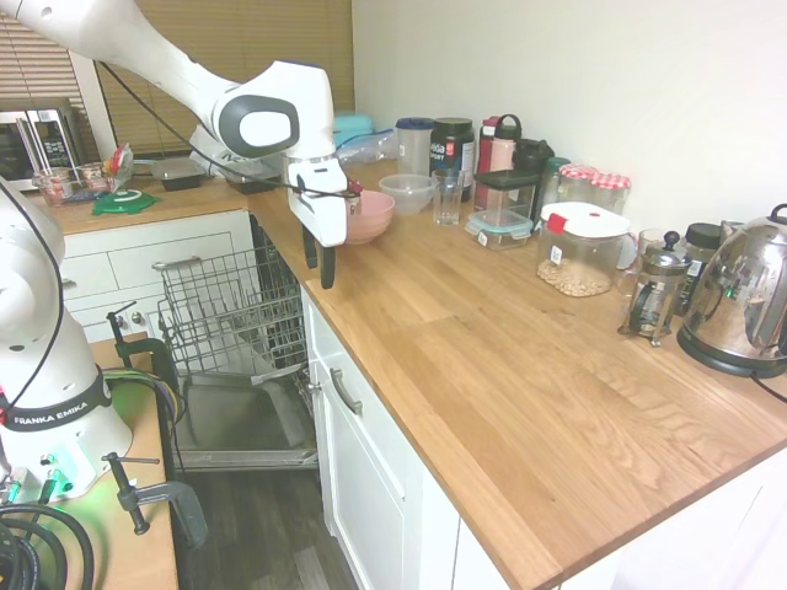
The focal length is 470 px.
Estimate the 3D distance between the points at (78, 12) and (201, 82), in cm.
20.4
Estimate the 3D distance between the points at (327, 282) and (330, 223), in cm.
13.5
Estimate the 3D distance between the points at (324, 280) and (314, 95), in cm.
29.4
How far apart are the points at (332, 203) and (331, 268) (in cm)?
13.2
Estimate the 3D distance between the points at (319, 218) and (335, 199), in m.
0.037
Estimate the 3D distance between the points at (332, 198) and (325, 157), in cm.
6.8
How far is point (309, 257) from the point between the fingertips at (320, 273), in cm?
4.4
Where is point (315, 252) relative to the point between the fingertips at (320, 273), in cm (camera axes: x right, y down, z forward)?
-1.3, -4.0, 2.2
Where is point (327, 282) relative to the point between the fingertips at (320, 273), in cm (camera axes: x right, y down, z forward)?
1.9, 1.7, -4.1
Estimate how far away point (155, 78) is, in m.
0.660
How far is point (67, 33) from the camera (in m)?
0.516
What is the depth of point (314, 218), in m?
0.744
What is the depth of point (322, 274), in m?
0.801
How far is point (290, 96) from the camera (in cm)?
66.5
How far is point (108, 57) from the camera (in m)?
0.571
